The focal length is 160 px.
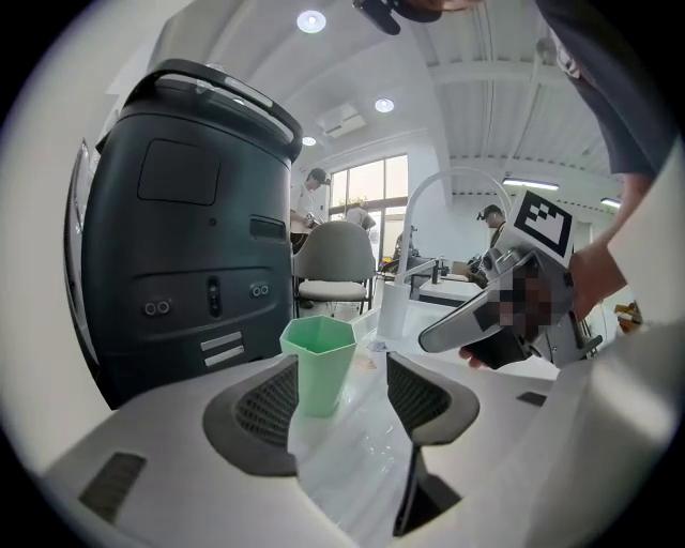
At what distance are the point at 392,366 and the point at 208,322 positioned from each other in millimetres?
361

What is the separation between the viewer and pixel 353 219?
10.569ft

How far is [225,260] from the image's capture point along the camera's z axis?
30.1 centimetres

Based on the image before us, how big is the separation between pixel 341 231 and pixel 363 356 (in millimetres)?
539

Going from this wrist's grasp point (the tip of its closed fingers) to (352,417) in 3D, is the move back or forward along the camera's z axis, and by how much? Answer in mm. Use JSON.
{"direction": "forward", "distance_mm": 30}

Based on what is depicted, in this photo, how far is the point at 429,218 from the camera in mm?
4244

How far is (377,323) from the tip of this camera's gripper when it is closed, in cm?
25.9

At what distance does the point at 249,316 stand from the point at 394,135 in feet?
19.25

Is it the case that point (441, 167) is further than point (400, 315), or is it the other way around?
point (441, 167)

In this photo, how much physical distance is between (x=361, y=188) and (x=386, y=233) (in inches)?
77.12

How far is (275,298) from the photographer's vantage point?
439mm

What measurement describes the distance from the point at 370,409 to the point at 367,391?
2.8cm

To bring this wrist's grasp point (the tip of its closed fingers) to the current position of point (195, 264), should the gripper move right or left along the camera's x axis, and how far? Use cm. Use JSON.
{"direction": "left", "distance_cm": 28.9}

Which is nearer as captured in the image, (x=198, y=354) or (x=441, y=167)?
(x=198, y=354)

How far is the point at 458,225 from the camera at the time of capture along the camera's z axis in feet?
12.59

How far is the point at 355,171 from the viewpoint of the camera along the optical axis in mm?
5500

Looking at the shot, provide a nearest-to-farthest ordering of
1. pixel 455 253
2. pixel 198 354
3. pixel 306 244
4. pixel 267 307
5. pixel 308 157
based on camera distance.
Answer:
1. pixel 198 354
2. pixel 267 307
3. pixel 306 244
4. pixel 455 253
5. pixel 308 157

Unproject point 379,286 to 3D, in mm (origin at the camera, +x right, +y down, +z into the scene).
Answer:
(707, 217, 2998)

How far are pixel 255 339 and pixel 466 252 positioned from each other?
16.687 feet

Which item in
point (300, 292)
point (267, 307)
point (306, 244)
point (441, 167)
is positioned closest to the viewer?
point (267, 307)

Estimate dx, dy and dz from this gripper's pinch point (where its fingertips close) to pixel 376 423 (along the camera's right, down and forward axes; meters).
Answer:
(0.029, 0.105, 0.025)

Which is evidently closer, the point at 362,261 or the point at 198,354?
the point at 198,354

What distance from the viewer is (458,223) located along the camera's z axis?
3826mm

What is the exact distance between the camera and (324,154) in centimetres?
541.0

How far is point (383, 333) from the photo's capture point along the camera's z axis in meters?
0.32

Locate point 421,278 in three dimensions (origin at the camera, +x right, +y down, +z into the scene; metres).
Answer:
(1.413, 0.071, 2.715)

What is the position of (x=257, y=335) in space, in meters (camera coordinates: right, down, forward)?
(-0.221, 0.159, 0.382)
